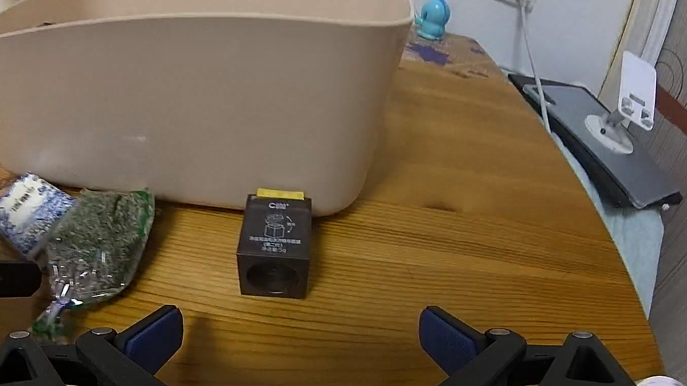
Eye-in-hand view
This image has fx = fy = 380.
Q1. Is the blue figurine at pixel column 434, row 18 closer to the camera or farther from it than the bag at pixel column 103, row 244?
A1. Farther.

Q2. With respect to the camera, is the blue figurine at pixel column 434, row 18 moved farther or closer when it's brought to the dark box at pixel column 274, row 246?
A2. Closer.

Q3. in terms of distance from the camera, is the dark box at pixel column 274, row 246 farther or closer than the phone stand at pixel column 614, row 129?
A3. Closer.

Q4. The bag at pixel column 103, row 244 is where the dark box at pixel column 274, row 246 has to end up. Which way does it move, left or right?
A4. Left.

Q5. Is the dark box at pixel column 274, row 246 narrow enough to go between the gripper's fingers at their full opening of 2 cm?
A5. No.

